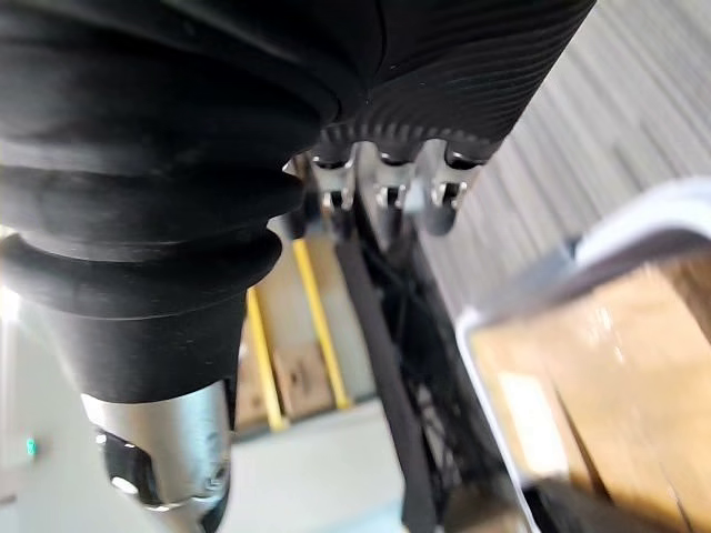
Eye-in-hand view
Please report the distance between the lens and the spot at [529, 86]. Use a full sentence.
The estimated depth of the spot at [529, 86] from the camera is 0.075 meters.
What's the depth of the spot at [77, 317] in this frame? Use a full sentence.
Relative to the camera, the spot at [77, 317] sits at a depth of 0.067 meters.
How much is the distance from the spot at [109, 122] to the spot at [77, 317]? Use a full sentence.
A string stretched from the spot at [109, 122] to the spot at [77, 317] would measure 0.045 meters.
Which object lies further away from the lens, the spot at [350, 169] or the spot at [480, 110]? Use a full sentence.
Given the spot at [350, 169] and the spot at [480, 110], the farther one from the lens is the spot at [350, 169].
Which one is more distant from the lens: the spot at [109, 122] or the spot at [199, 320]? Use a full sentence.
Comparing the spot at [109, 122] with the spot at [199, 320], the object at greater depth is the spot at [199, 320].
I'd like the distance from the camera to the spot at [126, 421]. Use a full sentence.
Seen from the camera, the spot at [126, 421] lies at a depth of 0.084 meters.
